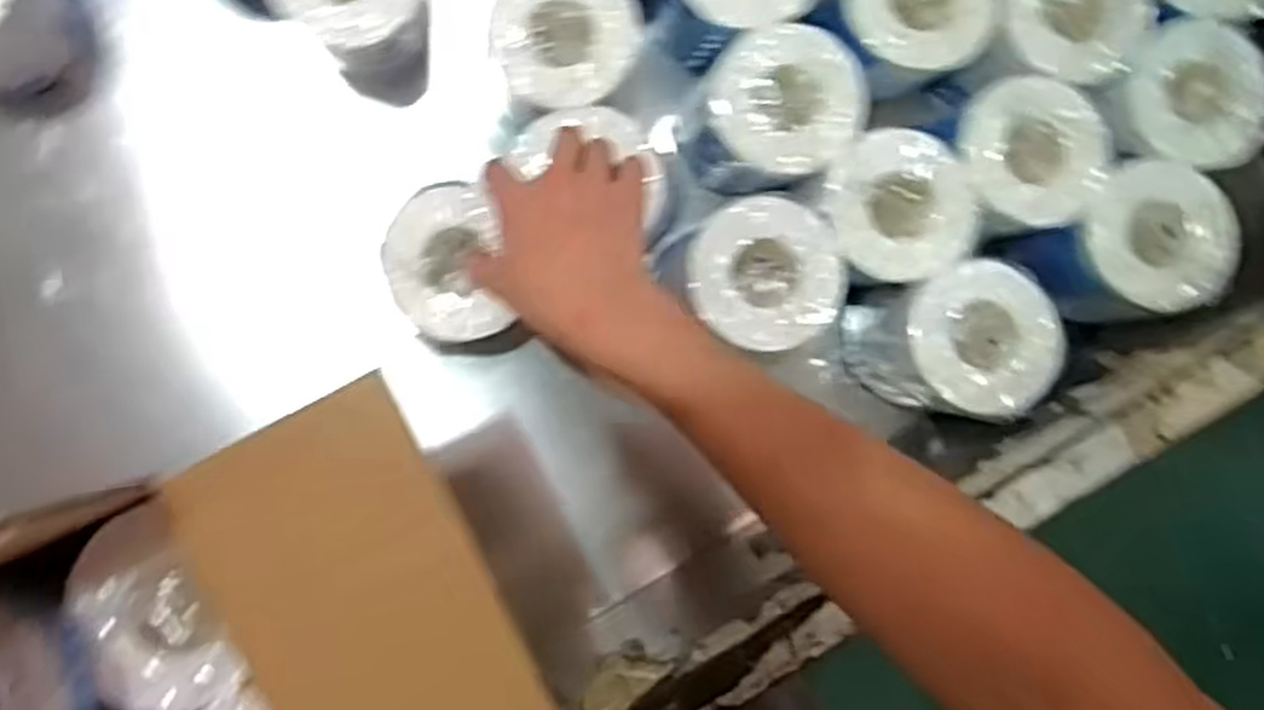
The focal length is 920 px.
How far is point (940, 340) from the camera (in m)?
0.583
